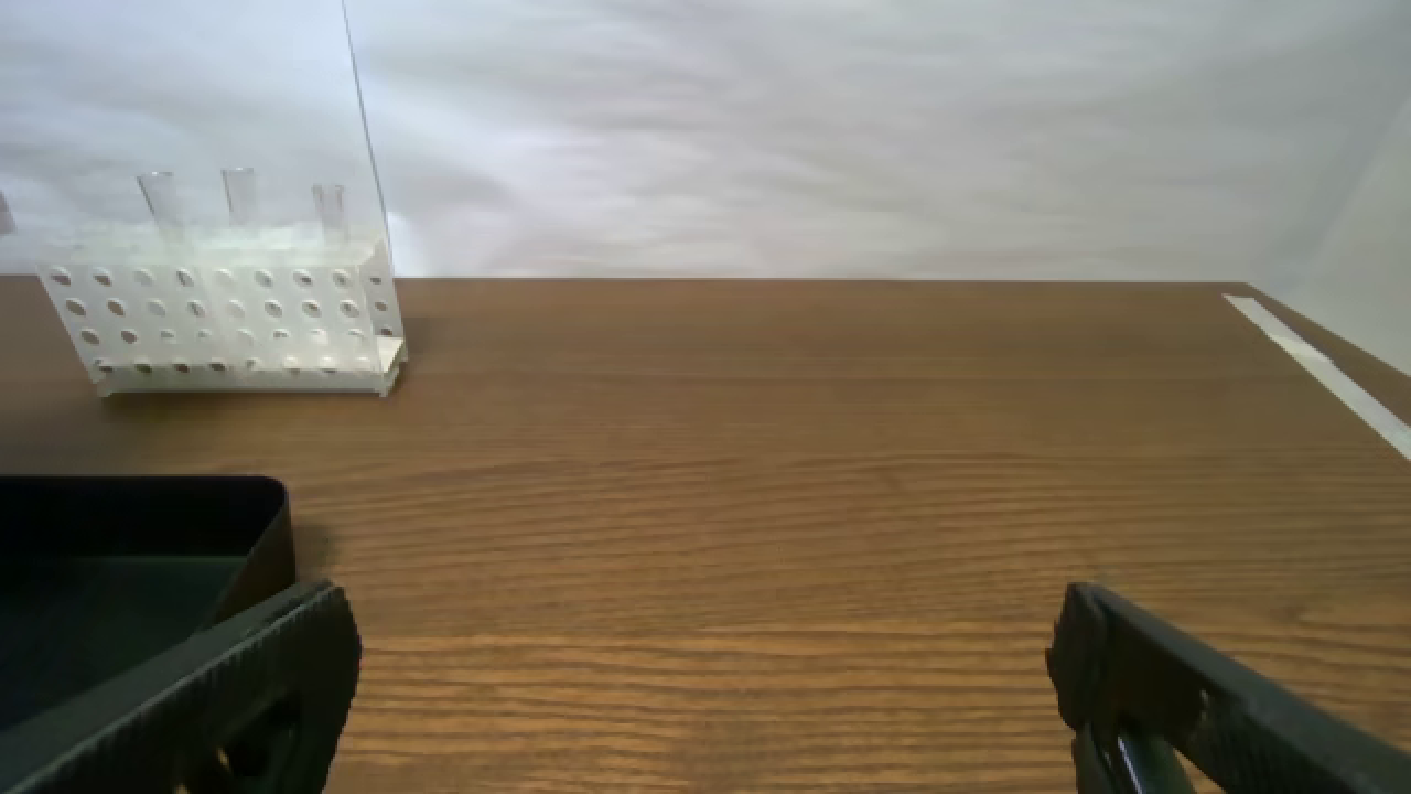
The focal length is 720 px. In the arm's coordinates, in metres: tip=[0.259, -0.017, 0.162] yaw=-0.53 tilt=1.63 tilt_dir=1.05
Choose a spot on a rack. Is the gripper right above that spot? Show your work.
Rack: at (221, 320)
Spot straight below the gripper: below the picture
Error right in the picture ≈ -0.310 m
Error up in the picture ≈ 0.305 m
Picture right, in the arm's axes = (cos(yaw), sin(yaw)) = (cos(-0.53), sin(-0.53)) = (0.863, -0.506)
Picture up, in the arm's axes = (-sin(yaw), cos(yaw)) = (0.506, 0.863)
Move = error right · picture right + error up · picture up = -0.310 · (0.863, -0.506) + 0.305 · (0.506, 0.863) = (-0.113, 0.420) m
New position = tip + move = (0.259, -0.017) + (-0.113, 0.420) = (0.146, 0.403) m
Distance to move = √((-0.113)² + 0.420²) = 0.435 m
Lined up (within 0.02 m)? 0.435 ≥ 0.02, so no
